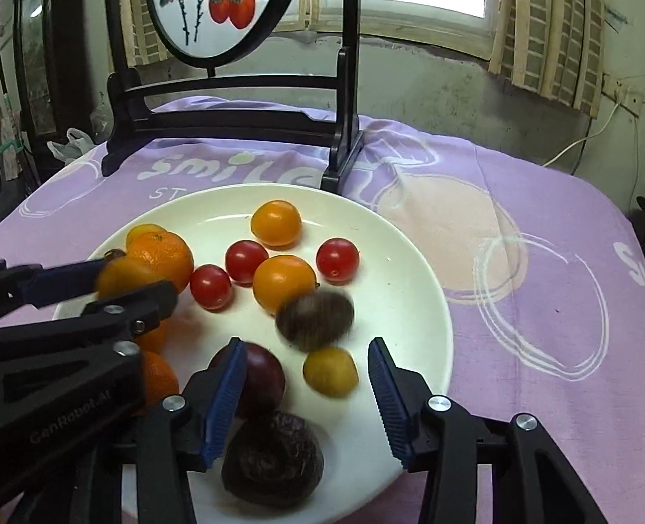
[request] Tell me the distance from the camera to pixel <310, 296>.
[reply] It's roughly 161 mm from the lens.
[request] Tell me the distance from the viewpoint to pixel <446, 444>.
[reply] Roughly 61 mm from the viewpoint.
[request] Find the depth of pixel <369, 91>.
[reply] Roughly 832 mm.
[request] In terms of depth, which comes first from the camera: pixel <143, 68> or pixel <373, 221>?
[reply] Pixel <373, 221> is the nearer one.
[request] Quick one: depth of pixel <563, 188>?
[reply] I'd estimate 320 mm.
[request] What's the distance from my viewpoint to pixel <55, 190>?
[reply] Approximately 315 mm.
